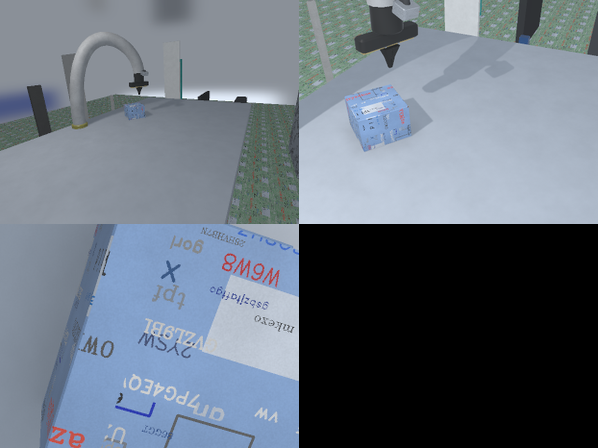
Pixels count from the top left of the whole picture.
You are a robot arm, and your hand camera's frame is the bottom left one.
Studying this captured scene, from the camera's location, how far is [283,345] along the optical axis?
0.20 meters

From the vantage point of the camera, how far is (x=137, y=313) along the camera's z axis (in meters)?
0.19

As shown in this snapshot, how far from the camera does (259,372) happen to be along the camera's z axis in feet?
0.66

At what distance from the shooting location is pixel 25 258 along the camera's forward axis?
10.00 inches

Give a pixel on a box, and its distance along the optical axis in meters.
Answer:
[208,361], 0.195 meters

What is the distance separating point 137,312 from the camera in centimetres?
18.7

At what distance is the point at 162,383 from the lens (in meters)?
0.19

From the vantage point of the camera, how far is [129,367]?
190 millimetres

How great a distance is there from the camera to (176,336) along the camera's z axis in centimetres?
19.1

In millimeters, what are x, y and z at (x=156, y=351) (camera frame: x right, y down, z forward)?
(2, 6, 191)
